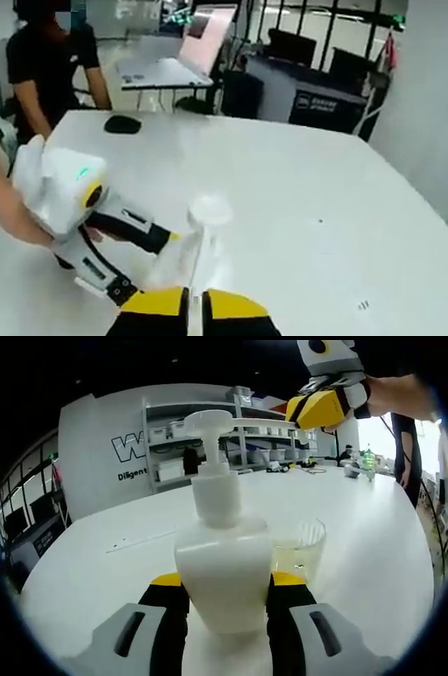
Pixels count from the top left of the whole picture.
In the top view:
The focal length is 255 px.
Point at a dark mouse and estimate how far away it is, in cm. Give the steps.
Location: (122, 124)
Edge pixels: (104, 124), (141, 124)
Span in pixels = 141 - 104 = 37 px
Real span ≈ 10.2 cm
Depth = focal length · real span / span in pixels = 255 · 10.2 / 37 = 70.3 cm
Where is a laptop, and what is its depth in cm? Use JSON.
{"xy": [200, 42], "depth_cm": 77.0}
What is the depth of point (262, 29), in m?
4.949
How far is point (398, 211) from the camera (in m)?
0.540
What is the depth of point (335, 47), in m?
3.092
